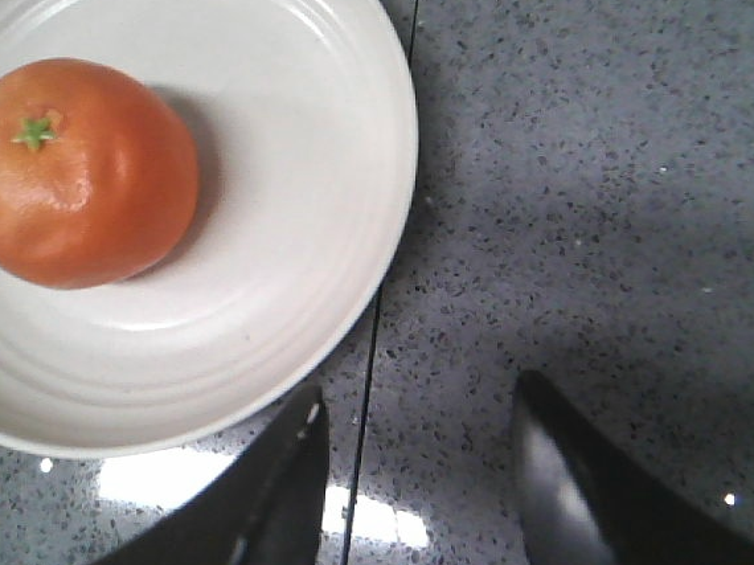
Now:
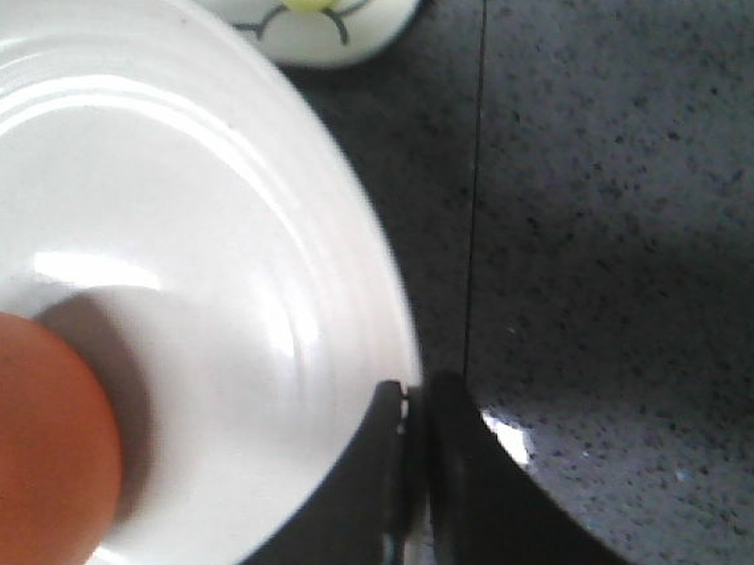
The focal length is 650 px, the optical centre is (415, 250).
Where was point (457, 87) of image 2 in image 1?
out of view
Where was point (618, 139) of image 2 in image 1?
out of view
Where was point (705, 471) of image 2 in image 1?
[599, 244]
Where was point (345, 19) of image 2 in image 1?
out of view
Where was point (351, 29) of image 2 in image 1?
out of view
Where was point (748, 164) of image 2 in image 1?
[633, 7]
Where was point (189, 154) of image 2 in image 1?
out of view
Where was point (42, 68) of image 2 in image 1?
out of view
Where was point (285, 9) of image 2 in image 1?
out of view
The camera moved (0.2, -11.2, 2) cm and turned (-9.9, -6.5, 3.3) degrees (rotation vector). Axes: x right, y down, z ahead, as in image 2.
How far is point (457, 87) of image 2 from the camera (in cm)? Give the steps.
In image 1: out of view, so can't triangulate
Depth ≈ 21.5 cm
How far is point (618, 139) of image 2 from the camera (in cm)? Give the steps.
In image 1: out of view, so can't triangulate
Depth ≈ 20.6 cm
